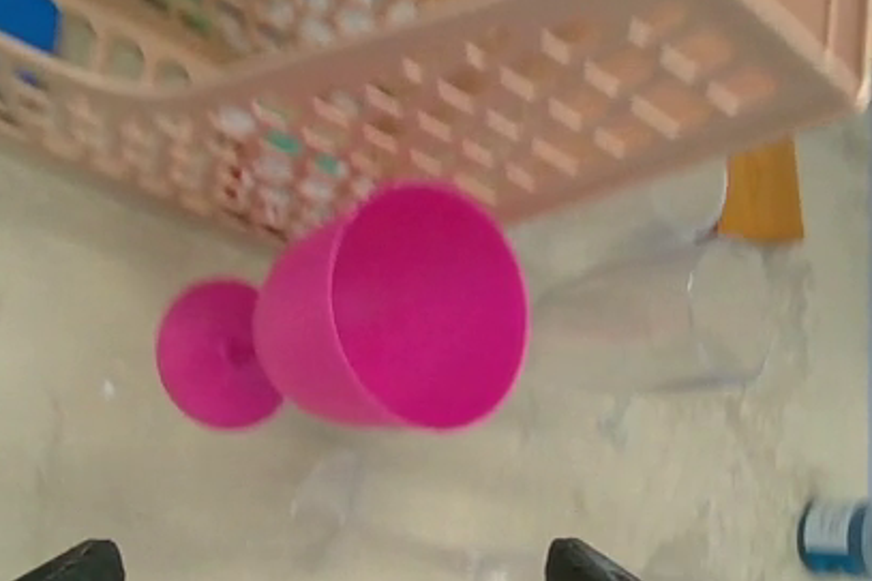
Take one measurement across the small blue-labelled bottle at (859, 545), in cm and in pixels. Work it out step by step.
Real span: about 6.0 cm
Endpoints: (856, 574), (864, 500)
Span in the image = sqrt((864 - 856)^2 + (574 - 500)^2) = 74 px
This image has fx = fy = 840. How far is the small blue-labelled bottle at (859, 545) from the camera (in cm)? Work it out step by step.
Depth = focal length * real span / span in the image = 840 * 6.0 / 74 = 68.1 cm
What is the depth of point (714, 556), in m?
0.626
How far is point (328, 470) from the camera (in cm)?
44.2
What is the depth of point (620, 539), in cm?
56.8
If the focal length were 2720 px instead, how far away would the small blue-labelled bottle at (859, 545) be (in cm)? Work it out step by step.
Depth = focal length * real span / span in the image = 2720 * 6.0 / 74 = 220.5 cm
